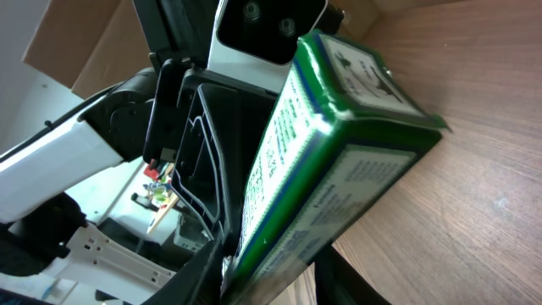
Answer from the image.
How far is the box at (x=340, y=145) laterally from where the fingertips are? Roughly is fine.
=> Close to 13 mm to the right.
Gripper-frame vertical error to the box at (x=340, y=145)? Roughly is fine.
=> That's 51 mm up, gripper frame.
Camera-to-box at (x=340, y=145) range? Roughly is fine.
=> Approximately 50 mm.
